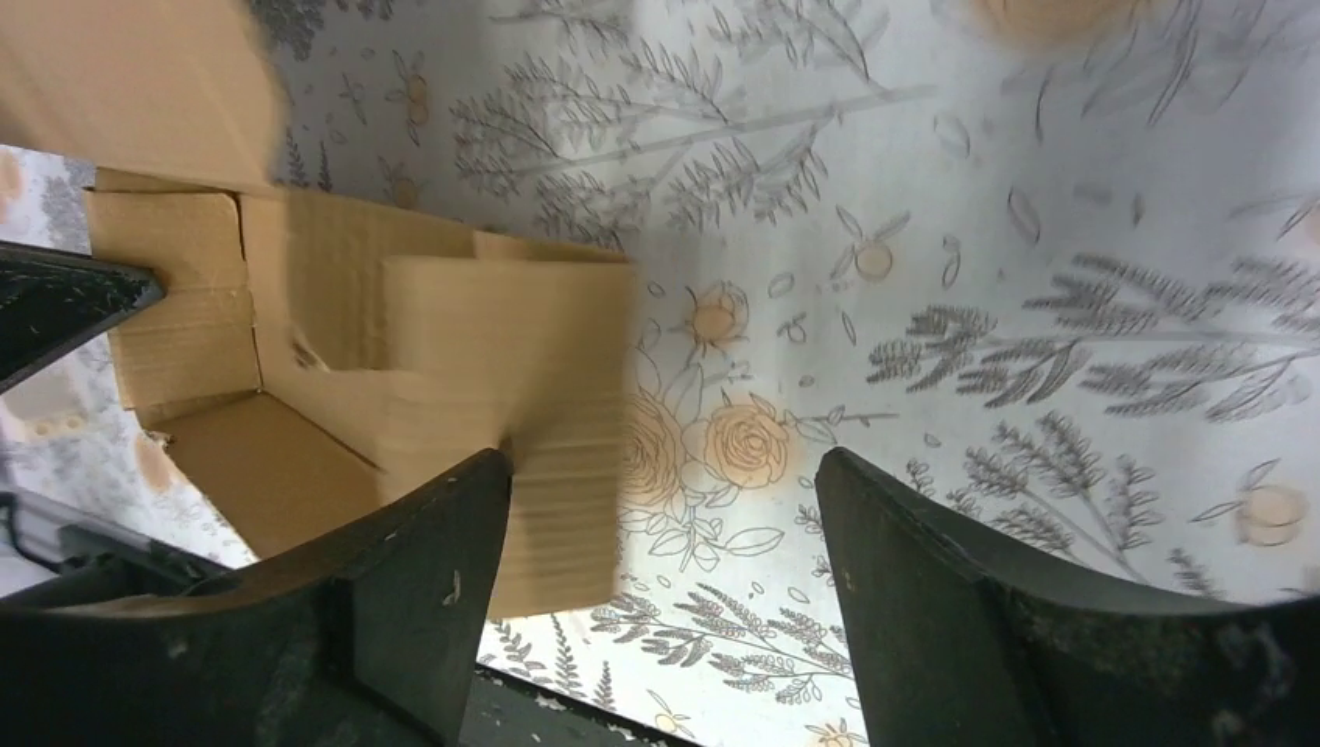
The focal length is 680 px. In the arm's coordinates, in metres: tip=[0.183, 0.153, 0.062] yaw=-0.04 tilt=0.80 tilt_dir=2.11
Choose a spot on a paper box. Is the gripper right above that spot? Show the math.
Paper box: at (372, 341)
Going straight down, the gripper lands at: (758, 405)
Gap right in the picture ≈ -0.061 m
Gap up in the picture ≈ 0.026 m
Picture right, in the arm's axes = (cos(yaw), sin(yaw)) = (cos(-0.04), sin(-0.04)) = (0.999, -0.040)
Picture up, in the arm's axes = (-sin(yaw), cos(yaw)) = (0.040, 0.999)
Move = gap right × picture right + gap up × picture up = -0.061 × (0.999, -0.040) + 0.026 × (0.040, 0.999) = (-0.060, 0.028) m
Target = tip + move = (0.183, 0.153) + (-0.060, 0.028) = (0.123, 0.181) m
Distance to move = √((-0.060)² + 0.028²) = 0.066 m
Lined up (within 0.02 m)? 0.066 ≥ 0.02, so no
